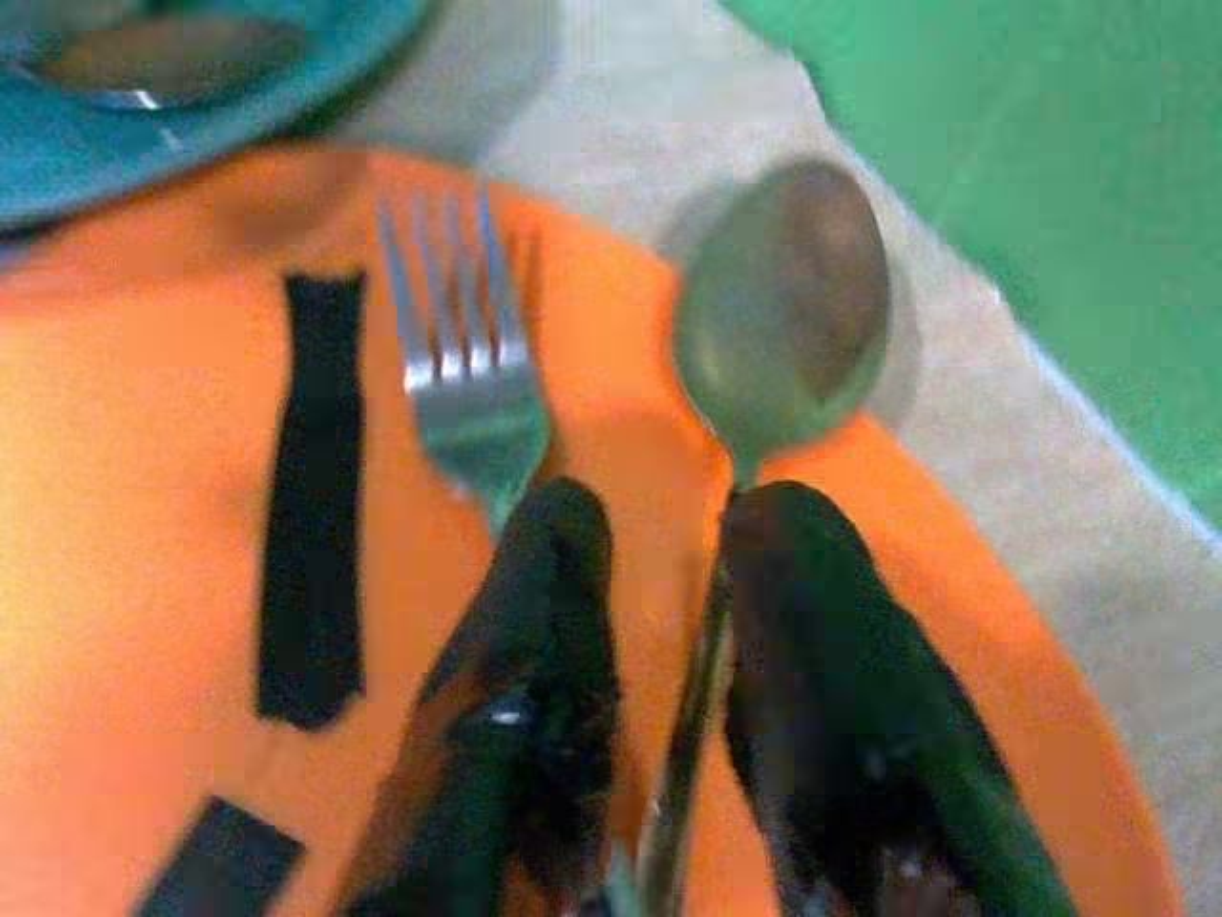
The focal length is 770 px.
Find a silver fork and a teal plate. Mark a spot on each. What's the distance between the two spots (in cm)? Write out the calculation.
Silver fork: pixel (472, 386), depth: about 14.2 cm
Teal plate: pixel (48, 151), depth: about 15.2 cm
Gap across the image: about 9.8 cm
Depth gap = 15.2 - 14.2 = 1.0 cm
Distance = sqrt(gap across the image^2 + depth gap^2) = sqrt(9.8^2 + 1.0^2) = 9.9 cm
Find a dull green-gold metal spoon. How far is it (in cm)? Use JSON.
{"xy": [787, 297], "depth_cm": 14.0}
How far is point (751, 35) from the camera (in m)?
0.208
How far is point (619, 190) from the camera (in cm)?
18.3
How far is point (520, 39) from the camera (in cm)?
20.6
